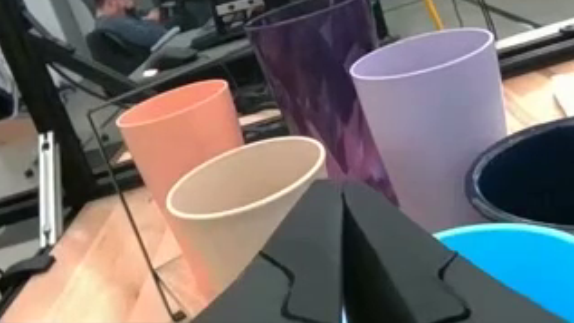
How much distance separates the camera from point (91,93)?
approx. 0.792 metres

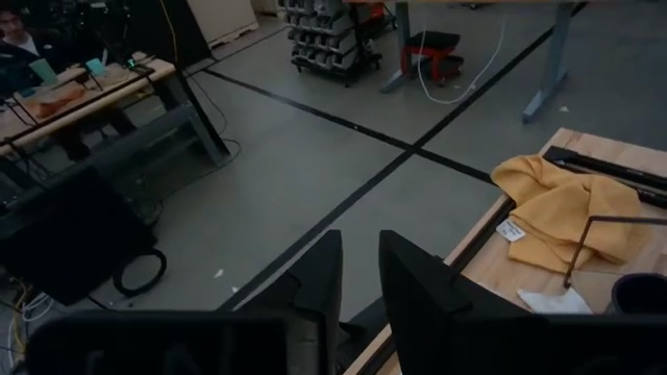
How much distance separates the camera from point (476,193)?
approx. 1.980 metres

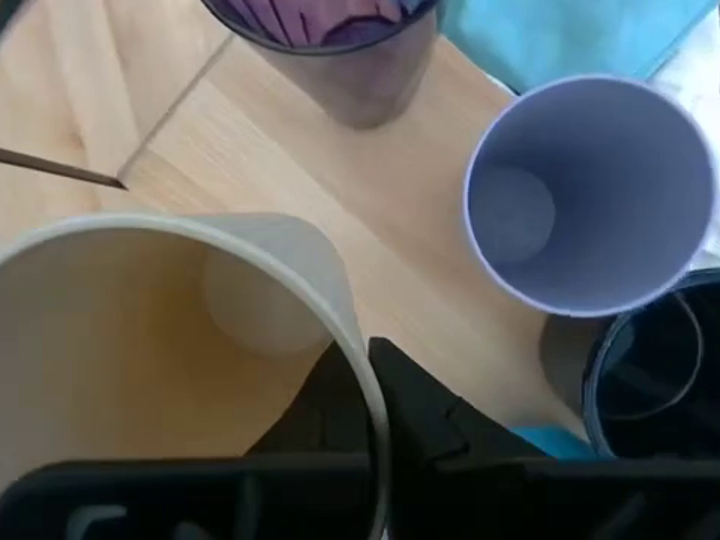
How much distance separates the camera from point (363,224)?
approx. 0.292 metres

